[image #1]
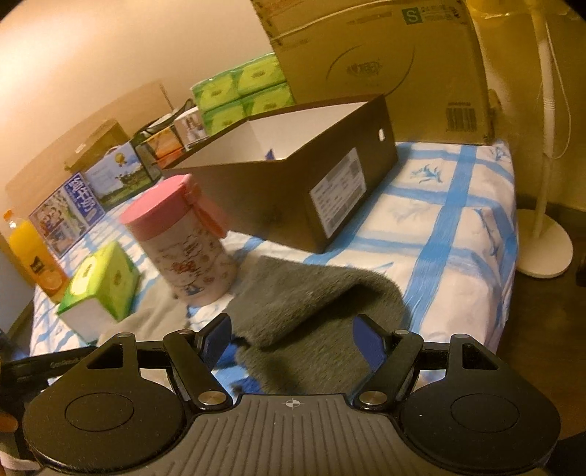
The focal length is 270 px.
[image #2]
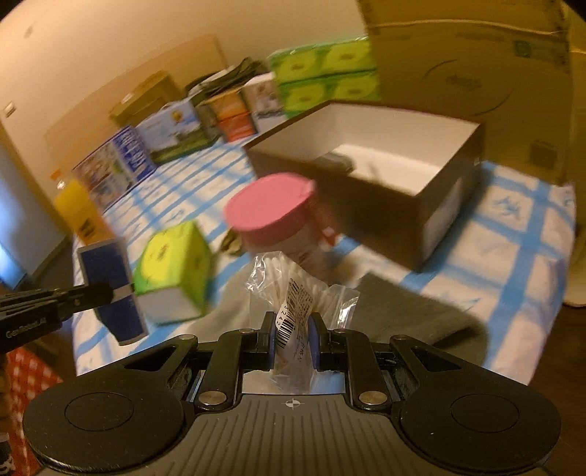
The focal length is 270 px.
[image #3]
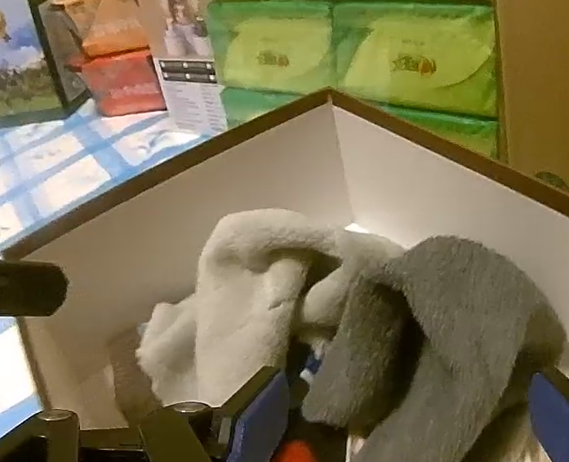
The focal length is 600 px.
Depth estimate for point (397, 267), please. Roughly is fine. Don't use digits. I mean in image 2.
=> Thirty-three centimetres.
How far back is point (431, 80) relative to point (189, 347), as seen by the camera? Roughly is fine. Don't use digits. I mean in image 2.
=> Thirty-one centimetres.
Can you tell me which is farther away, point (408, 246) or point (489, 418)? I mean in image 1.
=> Point (408, 246).
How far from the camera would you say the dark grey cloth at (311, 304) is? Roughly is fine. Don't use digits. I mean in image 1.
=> Nineteen centimetres.
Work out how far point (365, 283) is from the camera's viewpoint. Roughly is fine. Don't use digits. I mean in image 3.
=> Twenty-seven centimetres.
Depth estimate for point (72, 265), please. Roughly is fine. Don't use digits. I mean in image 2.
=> One hundred ninety-three centimetres.
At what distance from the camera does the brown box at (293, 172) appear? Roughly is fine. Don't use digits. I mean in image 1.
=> Twenty-five centimetres.
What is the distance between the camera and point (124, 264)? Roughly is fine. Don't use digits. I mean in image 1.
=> Thirty-nine centimetres.
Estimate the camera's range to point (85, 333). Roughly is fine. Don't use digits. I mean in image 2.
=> Forty-three centimetres.
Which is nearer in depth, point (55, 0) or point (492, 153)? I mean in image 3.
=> Point (492, 153).
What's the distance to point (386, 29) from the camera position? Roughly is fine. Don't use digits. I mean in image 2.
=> Thirty-seven centimetres.
